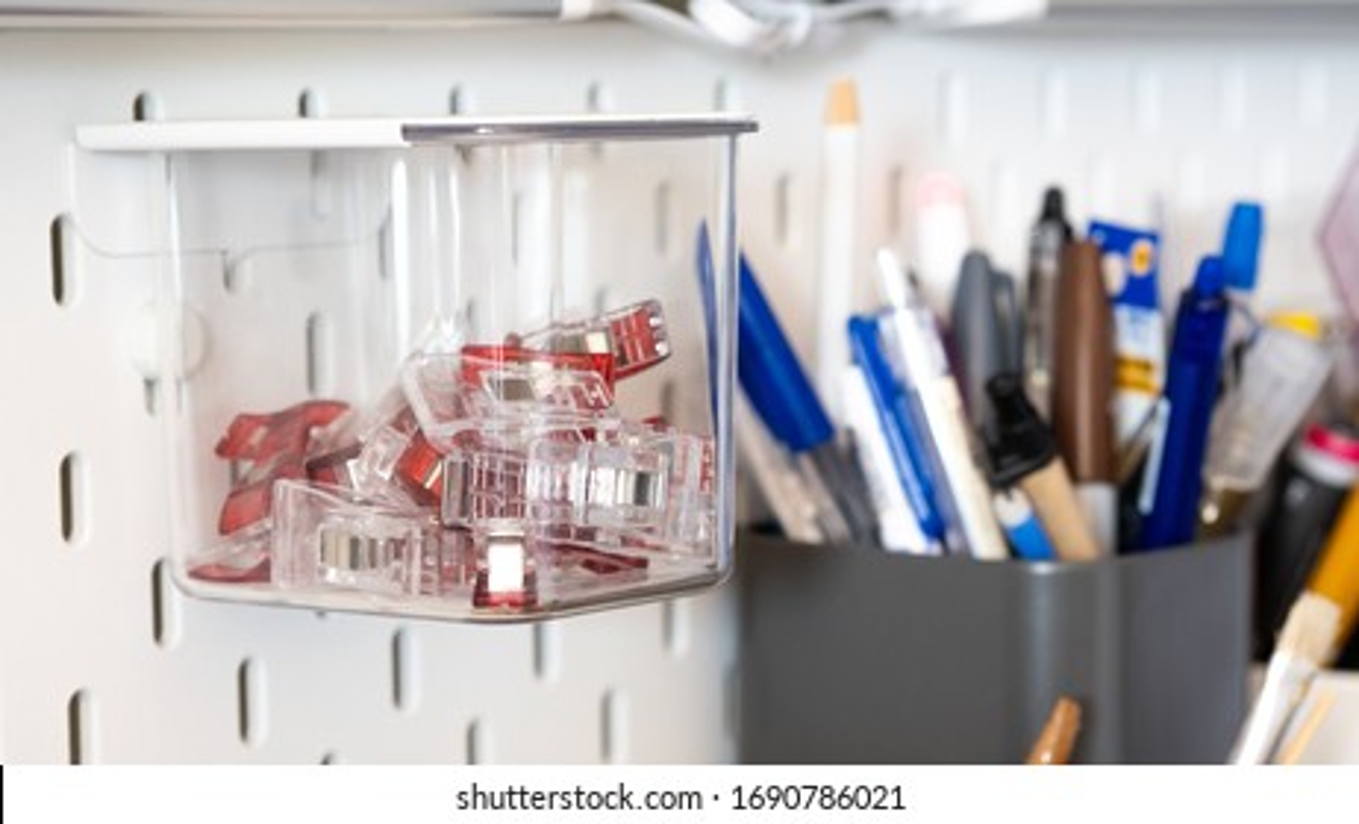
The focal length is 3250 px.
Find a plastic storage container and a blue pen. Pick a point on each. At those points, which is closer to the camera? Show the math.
Plastic storage container: at (445, 357), depth ~ 64.0 cm
Blue pen: at (1186, 410), depth ~ 74.8 cm
Depths: 64.0 < 74.8
Closer: plastic storage container
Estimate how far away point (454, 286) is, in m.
0.642
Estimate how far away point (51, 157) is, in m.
0.635
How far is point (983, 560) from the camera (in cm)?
71.6
